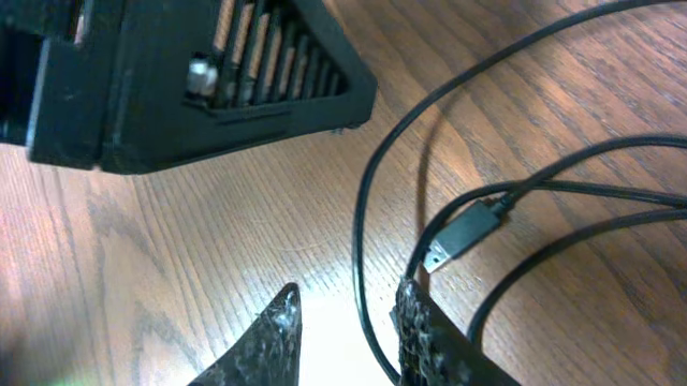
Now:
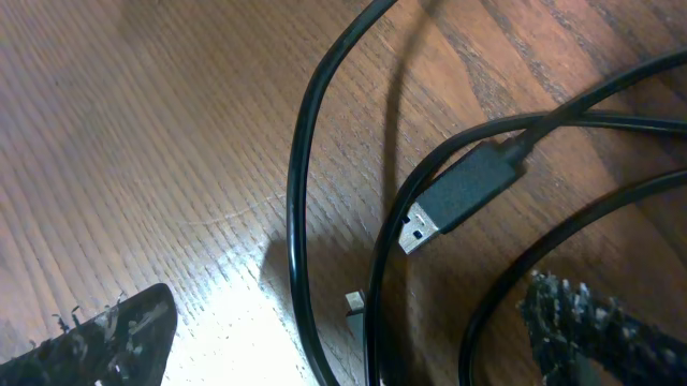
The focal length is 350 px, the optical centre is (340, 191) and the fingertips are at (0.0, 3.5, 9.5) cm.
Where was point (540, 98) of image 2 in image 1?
[519, 170]
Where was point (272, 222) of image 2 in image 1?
[341, 250]
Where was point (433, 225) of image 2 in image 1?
[446, 254]
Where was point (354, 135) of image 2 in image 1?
[396, 194]
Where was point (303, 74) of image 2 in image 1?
[363, 153]
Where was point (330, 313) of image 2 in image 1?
[379, 313]
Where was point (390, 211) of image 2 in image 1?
[418, 243]
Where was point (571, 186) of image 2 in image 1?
[542, 229]
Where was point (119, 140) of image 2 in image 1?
[242, 194]
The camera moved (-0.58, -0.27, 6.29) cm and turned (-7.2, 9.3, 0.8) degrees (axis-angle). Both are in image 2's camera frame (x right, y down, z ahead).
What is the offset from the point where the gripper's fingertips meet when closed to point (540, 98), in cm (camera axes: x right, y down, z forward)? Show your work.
Match in image 1: (519, 170)
Lens distortion: small
With the camera's turn undone = (519, 170) rotated by (7.2, -9.3, -0.8) degrees = (454, 126)
Shift in x = 454 - 540 = -86 px
Pixels from centre = 454 - 340 = 114 px
Depth = (focal length * move right - pixels from centre * move ahead) / shift = (350 * (-0.58) - 114 * 6.29) / (-86) = (-203 - 717.06) / (-86) = -920.06 / (-86) = 10.7 cm
Right of the camera = (x - centre x) * depth / focal length = (540 - 340) * 10.7 / 350 = 6.1 cm
Down from the camera = (y - centre y) * depth / focal length = (98 - 191) * 10.7 / 350 = -2.8 cm
From the fingertips = (right, down, depth) - fingertips = (6.1, -2.8, 10.7) - (0.0, 3.5, 9.5) = (6.1, -6.3, 1.2) cm
Between the fingers? no
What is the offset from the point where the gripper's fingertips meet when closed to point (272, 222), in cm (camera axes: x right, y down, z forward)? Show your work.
Match in image 1: (341, 250)
Lens distortion: small
With the camera's turn undone = (341, 250) rotated by (7.2, -9.3, -0.8) degrees = (285, 206)
Shift in y = 206 - 222 = -16 px
Pixels from centre = 206 - 191 = 15 px
Depth = (focal length * move down - pixels from centre * move ahead) / shift = (350 * (-0.27) - 15 * 6.29) / (-16) = (-94.5 - 94.35) / (-16) = -188.85 / (-16) = 11.8 cm
Right of the camera = (x - centre x) * depth / focal length = (272 - 340) * 11.8 / 350 = -2.3 cm
Down from the camera = (y - centre y) * depth / focal length = (222 - 191) * 11.8 / 350 = 1.0 cm
From the fingertips = (right, down, depth) - fingertips = (-2.3, 1.0, 11.8) - (0.0, 3.5, 9.5) = (-2.3, -2.5, 2.3) cm
Between the fingers? no
